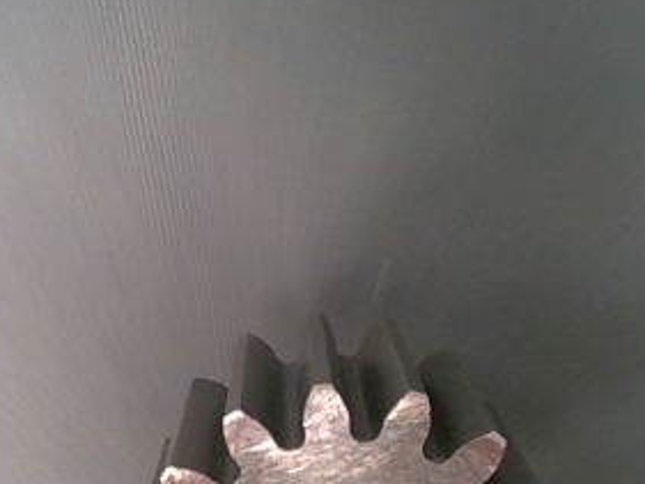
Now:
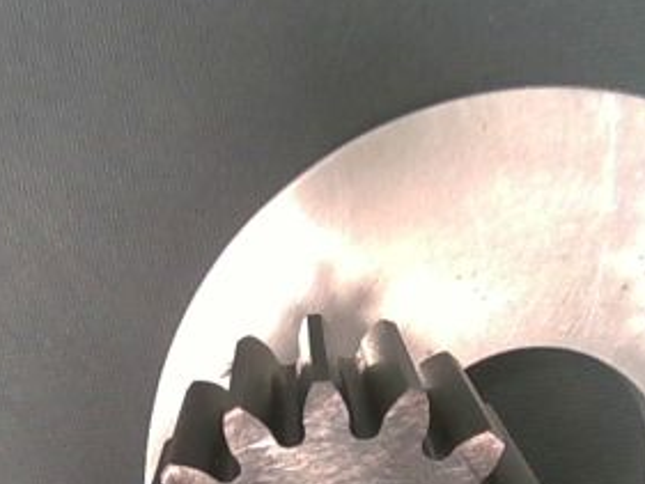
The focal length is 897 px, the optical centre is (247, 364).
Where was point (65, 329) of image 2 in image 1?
out of view
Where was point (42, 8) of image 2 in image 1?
out of view
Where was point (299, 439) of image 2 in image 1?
moved
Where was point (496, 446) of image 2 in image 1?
on the gripper
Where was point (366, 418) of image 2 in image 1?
on the gripper
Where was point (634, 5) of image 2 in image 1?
out of view
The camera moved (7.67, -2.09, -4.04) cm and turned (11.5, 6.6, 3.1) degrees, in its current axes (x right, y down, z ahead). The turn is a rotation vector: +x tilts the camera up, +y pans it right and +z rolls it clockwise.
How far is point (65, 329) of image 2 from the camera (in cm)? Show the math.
Same point in image 1: out of view, so can't triangulate
Depth: about 15.1 cm
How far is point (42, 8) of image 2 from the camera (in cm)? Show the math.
Same point in image 1: out of view, so can't triangulate
Depth: about 13.8 cm
